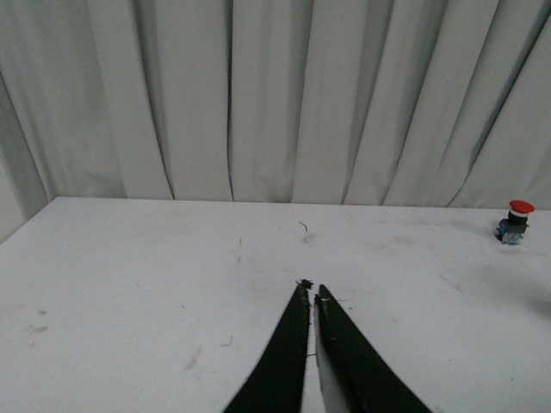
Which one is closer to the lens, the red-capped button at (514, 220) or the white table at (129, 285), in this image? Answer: the white table
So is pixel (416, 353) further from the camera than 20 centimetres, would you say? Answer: yes
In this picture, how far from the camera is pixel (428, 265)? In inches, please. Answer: roughly 22.3 inches
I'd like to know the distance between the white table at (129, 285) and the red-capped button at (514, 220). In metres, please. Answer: roughly 0.652 metres
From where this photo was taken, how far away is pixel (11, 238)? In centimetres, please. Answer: roughly 59.1 centimetres
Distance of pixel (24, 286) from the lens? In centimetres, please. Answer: roughly 49.6 centimetres
